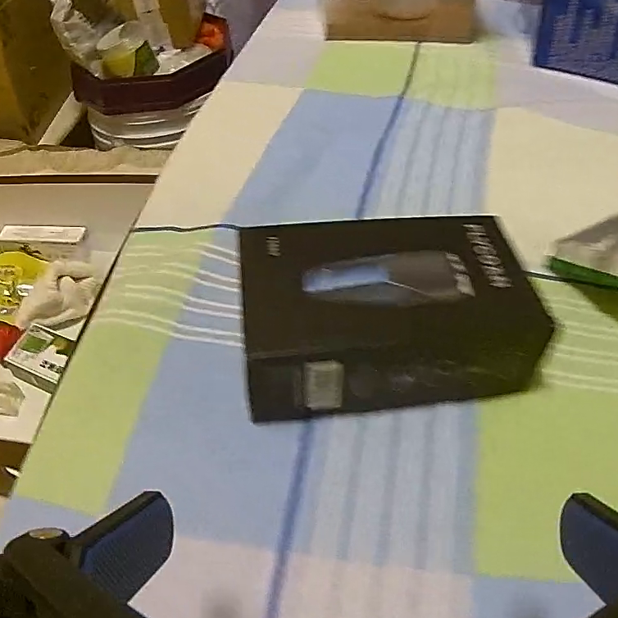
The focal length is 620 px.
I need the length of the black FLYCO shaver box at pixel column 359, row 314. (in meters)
0.121 meters.
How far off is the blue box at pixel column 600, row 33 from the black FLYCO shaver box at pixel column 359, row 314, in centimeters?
38.6 centimeters.
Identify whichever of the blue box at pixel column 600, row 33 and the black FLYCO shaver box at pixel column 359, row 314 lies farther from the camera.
The blue box.
